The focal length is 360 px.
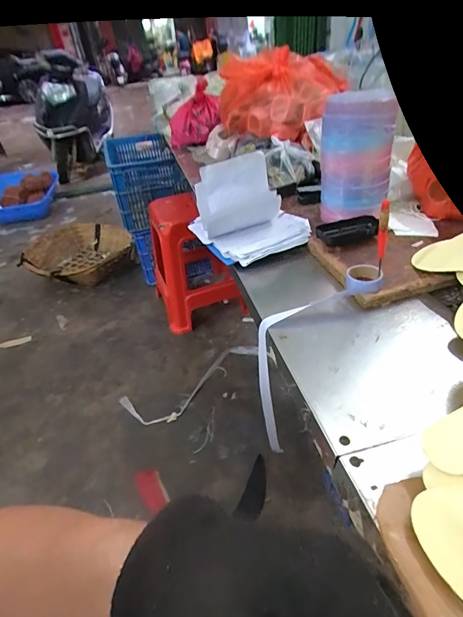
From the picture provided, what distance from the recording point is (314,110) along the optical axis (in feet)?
2.732

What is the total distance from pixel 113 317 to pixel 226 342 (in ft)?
1.959

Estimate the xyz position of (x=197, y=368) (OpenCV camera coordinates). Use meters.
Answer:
(-0.131, 0.230, 1.385)

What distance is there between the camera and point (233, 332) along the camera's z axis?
152.7 cm

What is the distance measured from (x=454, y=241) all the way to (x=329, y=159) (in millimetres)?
238

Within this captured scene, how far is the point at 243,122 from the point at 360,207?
0.451 m

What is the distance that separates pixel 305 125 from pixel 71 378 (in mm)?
1222

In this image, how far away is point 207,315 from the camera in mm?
1800

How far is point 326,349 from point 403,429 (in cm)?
12.8

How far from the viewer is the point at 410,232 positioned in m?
0.615

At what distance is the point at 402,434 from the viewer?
0.351 m

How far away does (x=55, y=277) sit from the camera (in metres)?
1.941

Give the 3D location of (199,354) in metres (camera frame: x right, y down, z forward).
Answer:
(-0.129, 0.188, 1.471)

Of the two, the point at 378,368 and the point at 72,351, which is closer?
the point at 378,368

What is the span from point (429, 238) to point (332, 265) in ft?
0.595

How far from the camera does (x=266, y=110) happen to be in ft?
2.801

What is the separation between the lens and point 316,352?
452 mm

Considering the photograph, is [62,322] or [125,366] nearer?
[125,366]

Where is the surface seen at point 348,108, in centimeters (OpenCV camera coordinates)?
(18.3, -31.3, 56.8)

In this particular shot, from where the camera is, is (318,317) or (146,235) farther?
(146,235)

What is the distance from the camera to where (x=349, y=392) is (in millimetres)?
399

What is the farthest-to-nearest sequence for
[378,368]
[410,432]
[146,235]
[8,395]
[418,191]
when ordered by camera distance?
[146,235] → [8,395] → [418,191] → [378,368] → [410,432]

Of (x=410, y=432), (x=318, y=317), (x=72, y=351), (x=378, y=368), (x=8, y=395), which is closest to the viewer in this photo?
(x=410, y=432)
